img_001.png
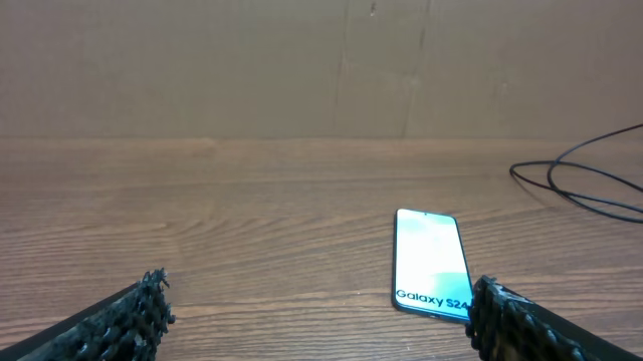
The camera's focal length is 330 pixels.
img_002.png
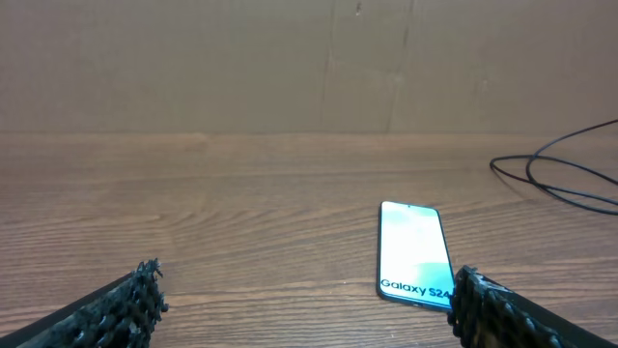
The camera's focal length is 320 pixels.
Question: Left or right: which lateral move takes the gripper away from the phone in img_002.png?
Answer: left

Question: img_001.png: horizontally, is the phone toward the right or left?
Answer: right

